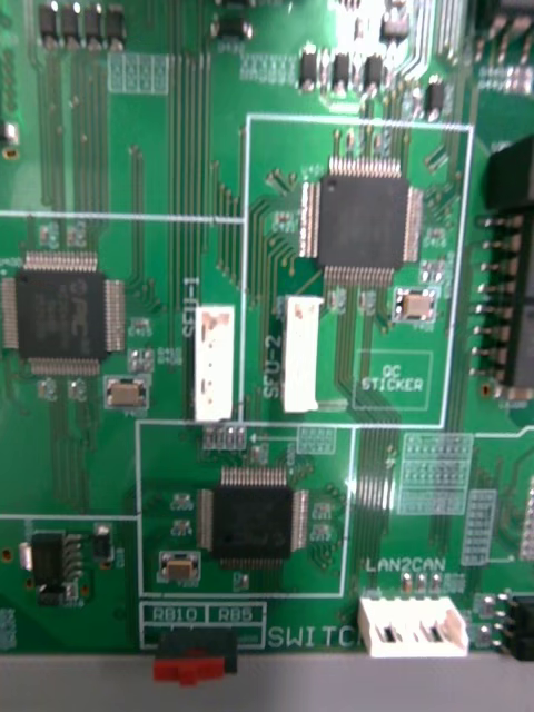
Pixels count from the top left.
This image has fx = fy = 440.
please estimate depth for the board located at (268, 333)
Report lengths in cm.
5.0 cm

Checking: how far is the surface at (462, 138) from my camera right now? Report lengths in cm.
4.7 cm

How far is the surface at (414, 199) from me, looking through this camera? Report lengths in cm.
4.8 cm

Distance from the surface at (462, 138) to the board located at (268, 333)? Report lengths in cm.
3.0 cm

Camera distance of the surface at (488, 649)? Report lengths in cm.
5.9 cm

please estimate depth for the surface at (142, 324)
Report lengths in cm.
4.9 cm

